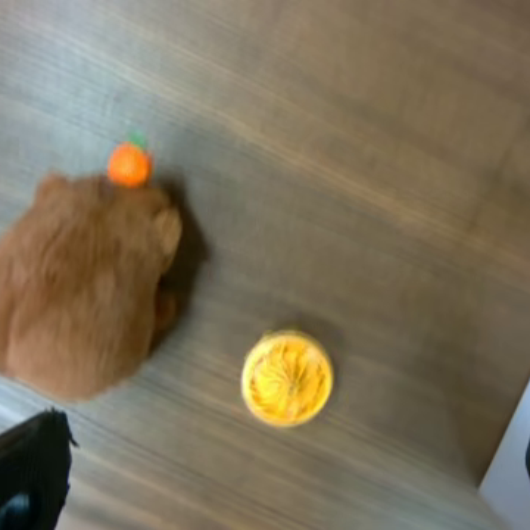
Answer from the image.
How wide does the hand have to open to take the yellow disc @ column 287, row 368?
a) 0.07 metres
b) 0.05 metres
b)
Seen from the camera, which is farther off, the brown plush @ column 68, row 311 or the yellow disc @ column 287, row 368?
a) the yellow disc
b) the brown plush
a)
